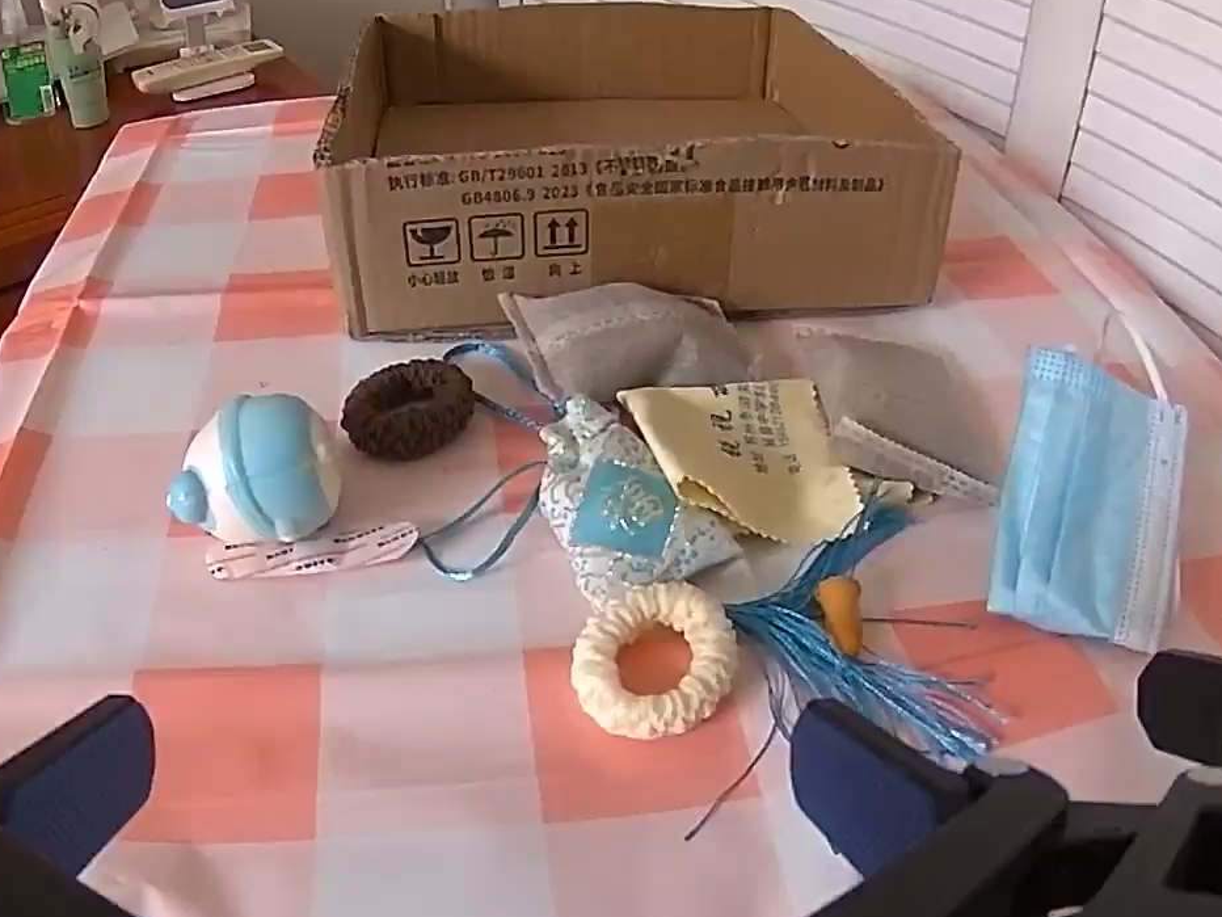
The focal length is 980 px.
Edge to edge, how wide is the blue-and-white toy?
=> 5.0 centimetres.
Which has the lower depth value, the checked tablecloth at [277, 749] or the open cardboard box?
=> The checked tablecloth.
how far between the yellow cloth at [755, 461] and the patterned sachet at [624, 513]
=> 6.5 centimetres.
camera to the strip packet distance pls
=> 30.3 centimetres.
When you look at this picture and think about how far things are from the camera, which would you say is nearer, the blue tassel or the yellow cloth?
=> The blue tassel.
